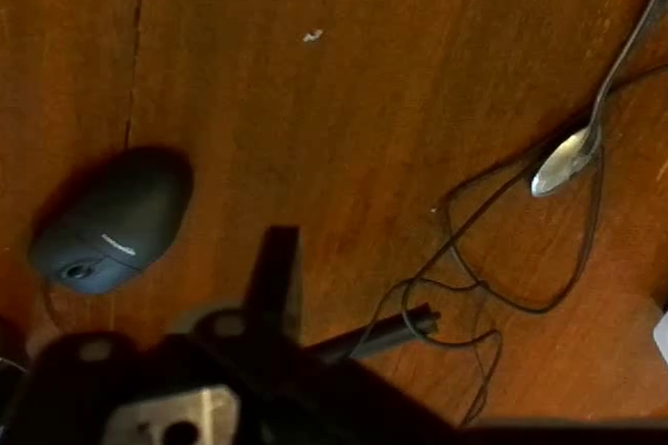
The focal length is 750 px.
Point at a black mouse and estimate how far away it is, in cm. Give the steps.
Pixel: (110, 231)
Edge pixels: (58, 284), (183, 159)
Apparent size = sqrt((183 - 58)^2 + (284 - 159)^2) = 177 px
Real size: about 9.5 cm
Distance = focal length * real size / apparent size = 750 * 9.5 / 177 = 40.3 cm
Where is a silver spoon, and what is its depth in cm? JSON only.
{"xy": [571, 155], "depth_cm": 48.6}
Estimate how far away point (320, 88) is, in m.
0.42
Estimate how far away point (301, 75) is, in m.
0.41
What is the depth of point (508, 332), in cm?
59.7
